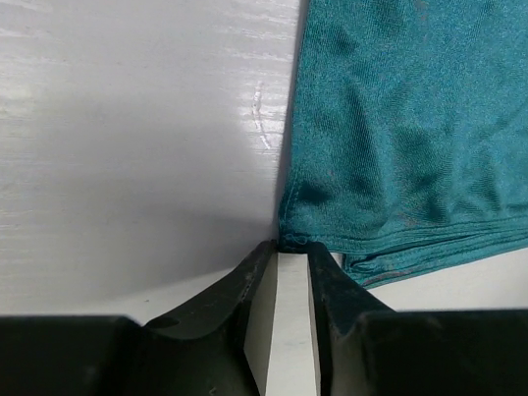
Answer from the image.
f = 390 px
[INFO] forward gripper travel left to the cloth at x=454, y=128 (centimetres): 4
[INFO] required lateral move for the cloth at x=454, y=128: right
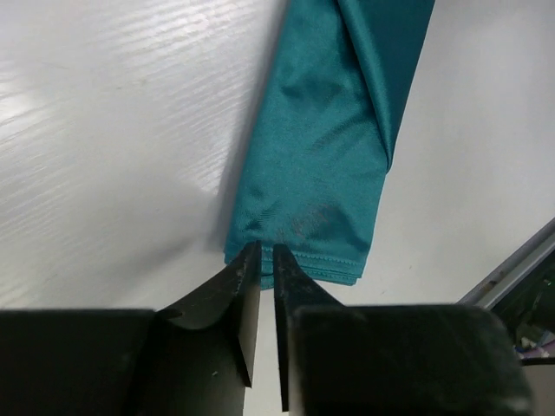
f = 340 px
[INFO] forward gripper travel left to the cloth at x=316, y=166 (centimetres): 5
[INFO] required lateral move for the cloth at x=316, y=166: right
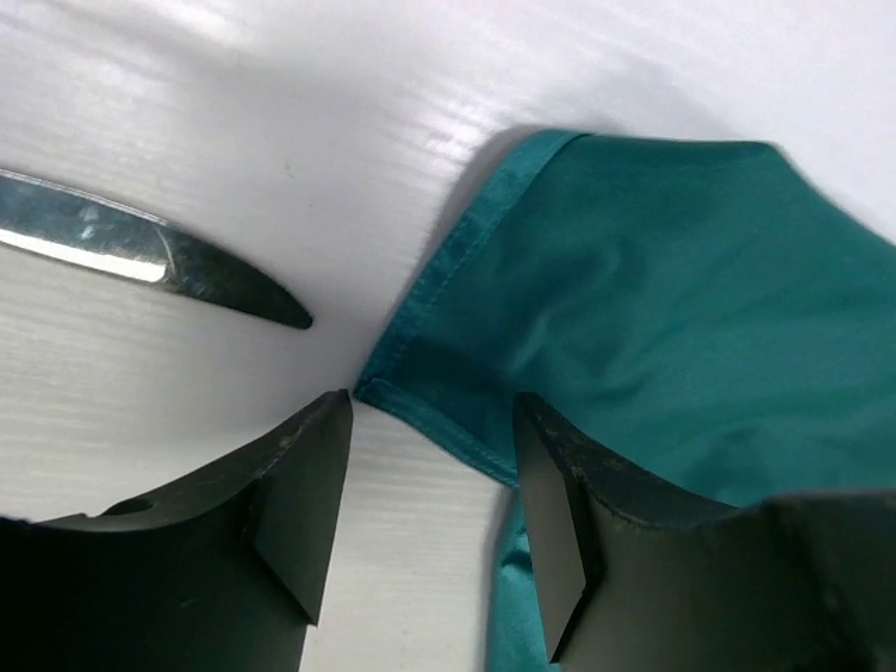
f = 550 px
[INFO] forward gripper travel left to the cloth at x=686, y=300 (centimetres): 3
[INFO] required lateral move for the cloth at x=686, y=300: right
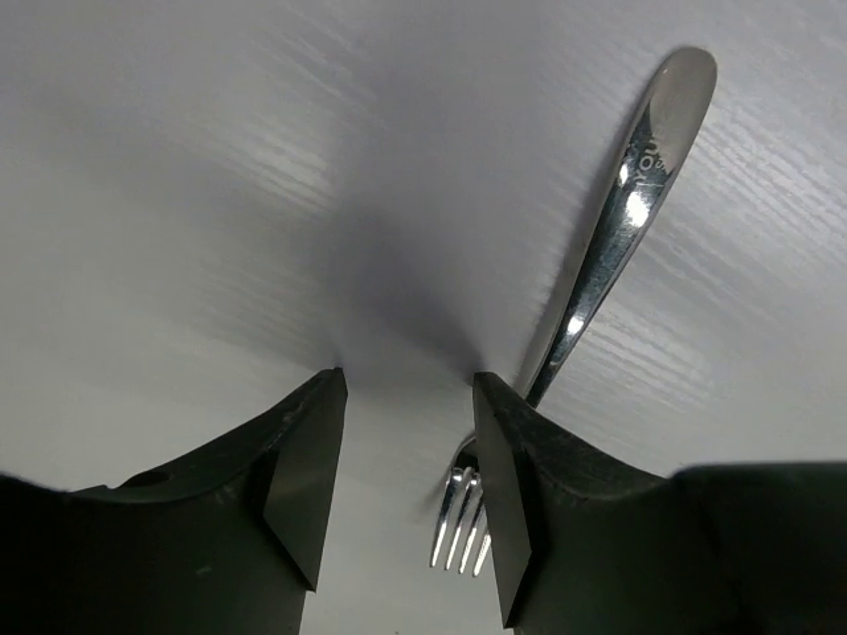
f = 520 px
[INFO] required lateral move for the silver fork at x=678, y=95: right
